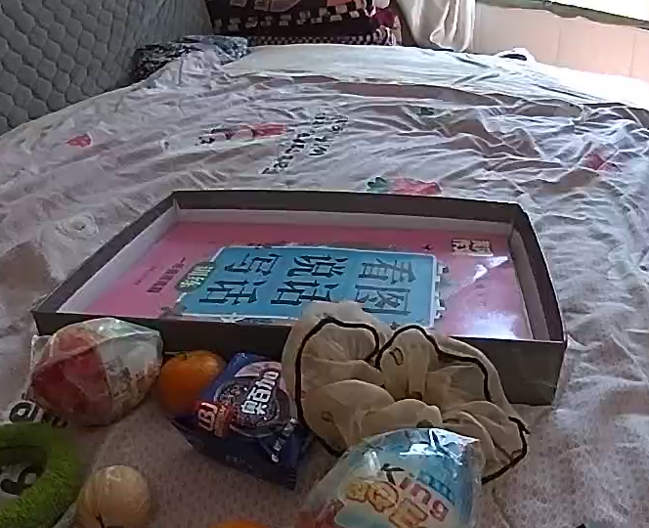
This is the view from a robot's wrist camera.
Prompt: Checking: how far is the spot at pixel (549, 425) from my camera right now? Reply in plain English.
Response: The spot at pixel (549, 425) has a depth from the camera of 27.3 centimeters.

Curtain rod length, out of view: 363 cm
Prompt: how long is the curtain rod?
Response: 363 cm

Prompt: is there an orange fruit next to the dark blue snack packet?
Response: Yes, there's an orange fruit right beside it.

Prompt: Say which is more distant from the camera: the point @ (116, 500) or the shallow grey box @ (546, 361). Reply in plain English.
Response: Comparing how far the point @ (116, 500) and the shallow grey box @ (546, 361) are from the camera, the farther is the shallow grey box.

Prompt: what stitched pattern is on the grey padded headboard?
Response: Quilted

Prompt: Less than 10 centimeters from the camera: is that where the blue snack packet @ (248, 424) is? Write 1 for yes and 0 for no.
Response: 0

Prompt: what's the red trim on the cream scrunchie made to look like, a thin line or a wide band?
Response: The trim is black, a thin line.

